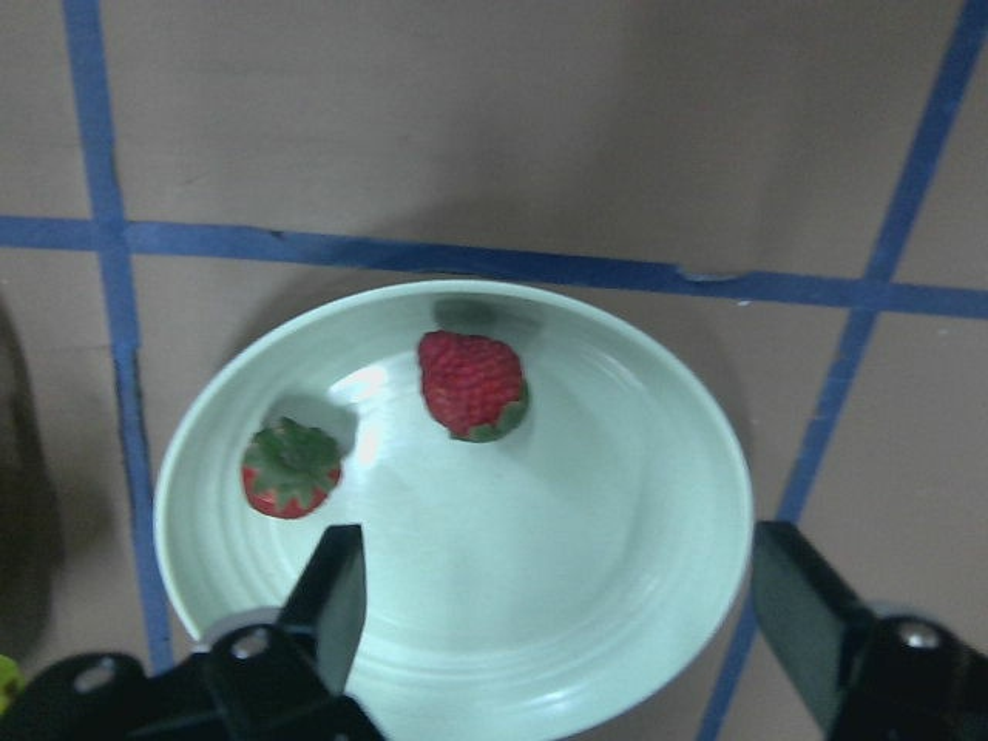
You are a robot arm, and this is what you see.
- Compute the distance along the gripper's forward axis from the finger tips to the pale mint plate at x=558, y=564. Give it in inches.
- 3.9 inches from the fingertips.
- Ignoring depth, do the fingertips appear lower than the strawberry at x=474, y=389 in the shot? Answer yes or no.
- Yes.
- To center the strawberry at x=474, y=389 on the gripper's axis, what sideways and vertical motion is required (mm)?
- The alignment correction needed for the strawberry at x=474, y=389 in the gripper's own frame is 22 millimetres left and 23 millimetres up.
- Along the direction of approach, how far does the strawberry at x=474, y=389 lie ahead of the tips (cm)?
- Around 5.0 centimetres forward.
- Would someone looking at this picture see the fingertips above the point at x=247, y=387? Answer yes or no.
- No.
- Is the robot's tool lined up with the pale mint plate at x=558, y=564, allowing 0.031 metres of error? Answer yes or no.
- No.
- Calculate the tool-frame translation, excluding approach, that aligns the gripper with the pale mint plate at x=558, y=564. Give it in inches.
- Move the gripper 0.2 inches right and 2.2 inches down.
